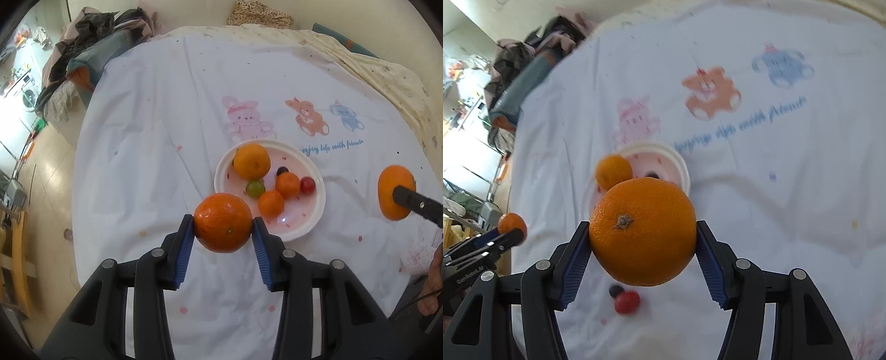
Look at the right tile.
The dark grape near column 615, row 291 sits 24.7 cm from the camera.
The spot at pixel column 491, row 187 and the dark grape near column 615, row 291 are 257.0 cm apart.
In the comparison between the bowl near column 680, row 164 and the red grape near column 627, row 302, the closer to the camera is the red grape.
